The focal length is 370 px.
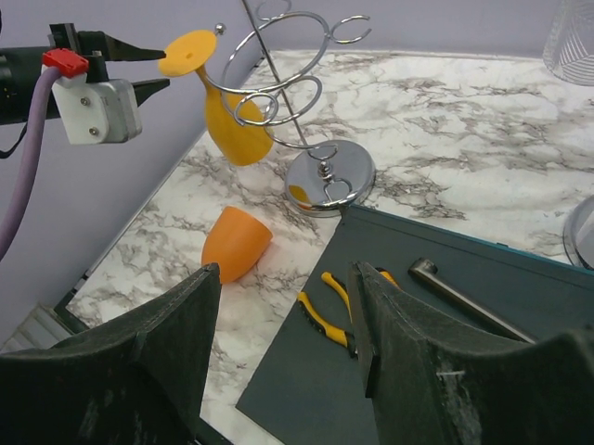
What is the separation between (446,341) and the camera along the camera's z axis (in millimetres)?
71

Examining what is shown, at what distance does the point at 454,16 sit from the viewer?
61.7cm

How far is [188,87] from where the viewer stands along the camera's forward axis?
2.560 feet

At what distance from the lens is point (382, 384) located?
96mm

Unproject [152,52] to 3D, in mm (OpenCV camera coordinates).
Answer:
(-149, -175, 364)

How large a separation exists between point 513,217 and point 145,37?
2.265 ft

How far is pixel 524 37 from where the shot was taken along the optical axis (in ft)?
1.927

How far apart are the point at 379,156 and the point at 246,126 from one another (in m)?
0.228

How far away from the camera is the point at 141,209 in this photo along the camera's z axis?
724mm

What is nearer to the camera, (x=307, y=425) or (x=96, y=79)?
(x=96, y=79)

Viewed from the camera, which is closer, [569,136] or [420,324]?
[420,324]

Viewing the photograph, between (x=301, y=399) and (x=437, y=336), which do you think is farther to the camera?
(x=301, y=399)

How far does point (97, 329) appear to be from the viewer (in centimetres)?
8.5

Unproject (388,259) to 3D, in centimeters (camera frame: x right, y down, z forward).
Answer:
(10.6, 4.1, 43.5)

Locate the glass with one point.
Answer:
(231, 124)

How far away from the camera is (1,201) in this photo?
22.09 inches

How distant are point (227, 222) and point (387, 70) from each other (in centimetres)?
44.0

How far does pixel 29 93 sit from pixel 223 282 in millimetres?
309
